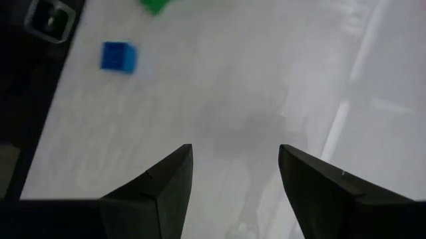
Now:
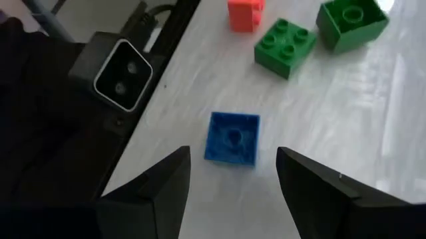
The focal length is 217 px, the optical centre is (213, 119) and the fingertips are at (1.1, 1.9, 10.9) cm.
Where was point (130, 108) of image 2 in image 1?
[59, 39]
